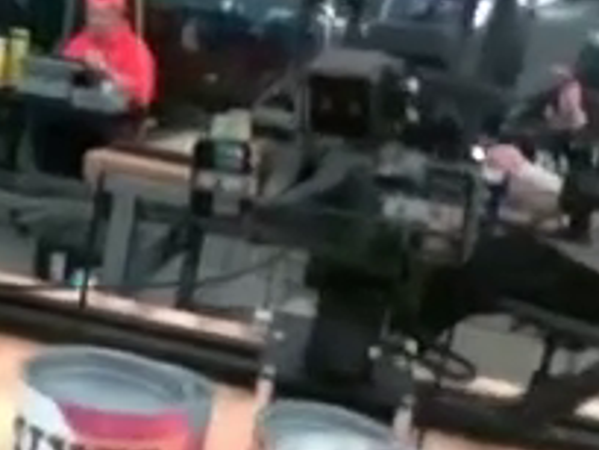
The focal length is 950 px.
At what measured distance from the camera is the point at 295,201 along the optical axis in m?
0.585

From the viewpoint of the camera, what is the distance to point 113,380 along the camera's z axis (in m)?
0.279

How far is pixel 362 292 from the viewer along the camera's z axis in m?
0.762

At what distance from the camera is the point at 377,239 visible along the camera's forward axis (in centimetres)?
60.3

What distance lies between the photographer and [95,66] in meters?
3.933

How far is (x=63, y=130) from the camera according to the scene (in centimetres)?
414.0

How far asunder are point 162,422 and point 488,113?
1.504 ft

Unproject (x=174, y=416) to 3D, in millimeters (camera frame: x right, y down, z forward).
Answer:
(-36, 54, 268)

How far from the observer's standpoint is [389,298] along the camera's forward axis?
759 millimetres

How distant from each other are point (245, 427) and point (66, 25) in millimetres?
3817

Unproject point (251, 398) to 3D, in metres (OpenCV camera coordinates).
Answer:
(-0.039, 0.137, 0.755)

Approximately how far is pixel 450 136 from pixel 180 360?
0.285m

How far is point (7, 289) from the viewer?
84.8cm

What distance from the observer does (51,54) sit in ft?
12.983

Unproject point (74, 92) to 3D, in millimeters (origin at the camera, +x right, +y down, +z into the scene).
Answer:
(-924, -544, 3900)
